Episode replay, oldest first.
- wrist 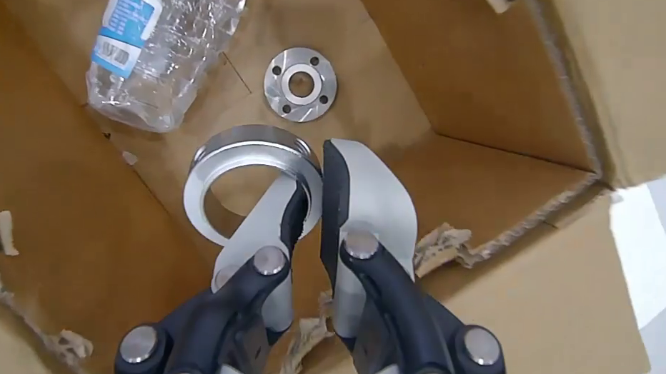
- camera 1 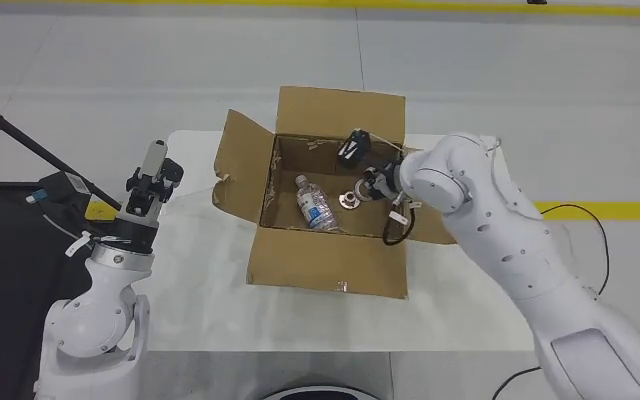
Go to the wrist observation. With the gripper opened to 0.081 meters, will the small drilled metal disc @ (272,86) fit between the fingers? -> yes
